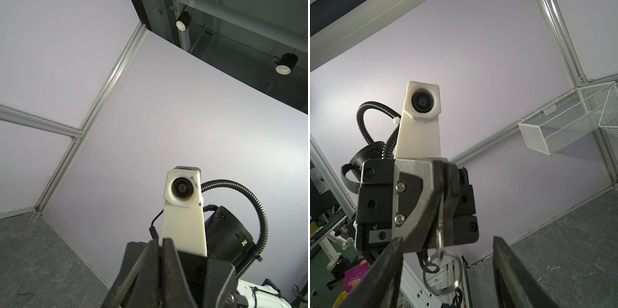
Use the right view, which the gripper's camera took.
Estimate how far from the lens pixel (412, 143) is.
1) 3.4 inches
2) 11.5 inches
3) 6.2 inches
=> 3)
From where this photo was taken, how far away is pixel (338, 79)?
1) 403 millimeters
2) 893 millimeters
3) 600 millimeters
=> 3)
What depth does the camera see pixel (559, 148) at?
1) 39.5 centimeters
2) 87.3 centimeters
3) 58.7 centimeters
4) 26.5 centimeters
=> 3)
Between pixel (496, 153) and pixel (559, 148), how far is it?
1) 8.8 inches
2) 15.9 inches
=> 1)
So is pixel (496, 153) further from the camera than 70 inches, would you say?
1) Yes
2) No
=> 2)
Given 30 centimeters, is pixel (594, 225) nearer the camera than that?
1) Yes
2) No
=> 2)
